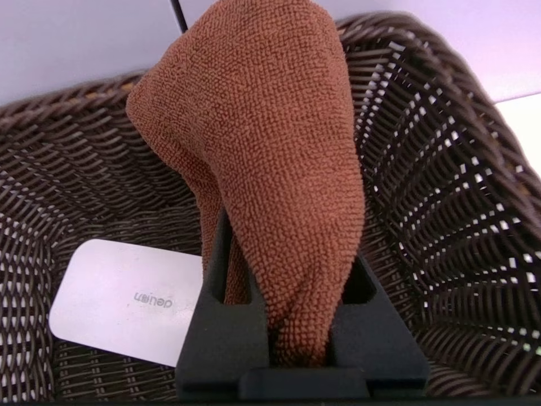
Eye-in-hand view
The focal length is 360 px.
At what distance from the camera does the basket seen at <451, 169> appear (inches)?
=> 7.1 in.
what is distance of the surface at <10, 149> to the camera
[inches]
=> 7.8 in.
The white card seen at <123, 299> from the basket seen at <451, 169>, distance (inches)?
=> 7.2 in.
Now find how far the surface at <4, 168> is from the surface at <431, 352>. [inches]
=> 10.2 in.
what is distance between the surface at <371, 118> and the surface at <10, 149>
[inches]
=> 8.4 in.
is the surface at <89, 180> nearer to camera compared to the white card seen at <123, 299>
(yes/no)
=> No.
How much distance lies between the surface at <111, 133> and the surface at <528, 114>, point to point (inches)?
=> 11.6 in.
